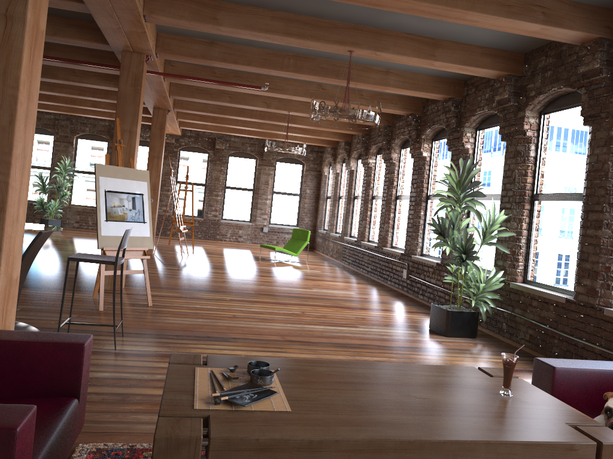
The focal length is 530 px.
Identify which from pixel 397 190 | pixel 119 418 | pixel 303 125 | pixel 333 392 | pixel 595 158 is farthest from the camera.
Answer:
pixel 303 125

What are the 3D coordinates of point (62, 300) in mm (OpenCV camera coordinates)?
(-1952, 764, 4244)

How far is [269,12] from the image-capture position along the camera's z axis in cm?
568

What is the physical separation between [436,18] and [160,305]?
169 inches

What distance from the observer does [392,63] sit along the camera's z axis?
7233 mm

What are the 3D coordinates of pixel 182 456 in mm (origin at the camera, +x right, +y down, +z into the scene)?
(-387, 789, 1660)

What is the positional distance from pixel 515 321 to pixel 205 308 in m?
3.58

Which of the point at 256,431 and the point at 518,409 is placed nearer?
the point at 256,431

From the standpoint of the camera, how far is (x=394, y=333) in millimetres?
5954

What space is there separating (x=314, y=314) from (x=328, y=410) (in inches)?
182

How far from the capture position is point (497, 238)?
21.4 feet

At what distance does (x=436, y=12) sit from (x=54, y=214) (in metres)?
13.7

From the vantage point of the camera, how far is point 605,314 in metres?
4.70

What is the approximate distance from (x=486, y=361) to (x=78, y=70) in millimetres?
8218

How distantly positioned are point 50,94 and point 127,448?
10.0 meters

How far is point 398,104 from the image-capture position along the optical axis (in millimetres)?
9070

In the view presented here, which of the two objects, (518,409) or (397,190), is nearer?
(518,409)

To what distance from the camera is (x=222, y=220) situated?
16.3m

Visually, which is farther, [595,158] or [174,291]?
[174,291]

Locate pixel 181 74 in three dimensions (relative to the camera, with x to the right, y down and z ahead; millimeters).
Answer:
(-1968, -2063, 8363)

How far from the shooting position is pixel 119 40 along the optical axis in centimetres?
637

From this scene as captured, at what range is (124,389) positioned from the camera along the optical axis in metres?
3.47

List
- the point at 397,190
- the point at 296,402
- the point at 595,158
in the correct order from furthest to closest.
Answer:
the point at 397,190 → the point at 595,158 → the point at 296,402
